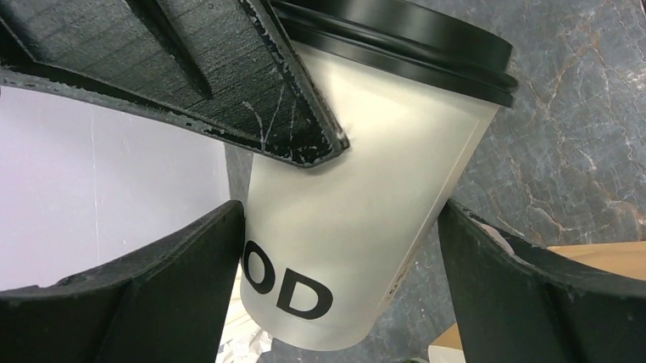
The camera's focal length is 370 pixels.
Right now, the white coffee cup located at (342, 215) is four centimetres from the gripper tips.
